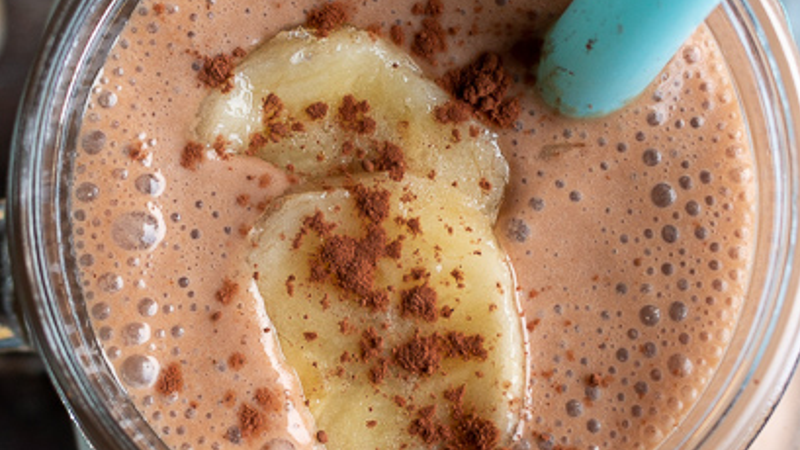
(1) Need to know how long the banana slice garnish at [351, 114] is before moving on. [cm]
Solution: 2.9 cm end to end.
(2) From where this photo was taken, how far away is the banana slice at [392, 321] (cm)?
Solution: Roughly 17.0 cm.
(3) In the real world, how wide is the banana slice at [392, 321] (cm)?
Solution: 2.2 cm, roughly.
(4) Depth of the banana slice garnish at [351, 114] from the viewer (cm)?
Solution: Maybe 17.2 cm.
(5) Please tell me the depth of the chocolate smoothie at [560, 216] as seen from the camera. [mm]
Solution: I'd say 175 mm.
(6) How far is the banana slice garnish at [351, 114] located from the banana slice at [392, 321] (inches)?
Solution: Estimated: 0.8 in.
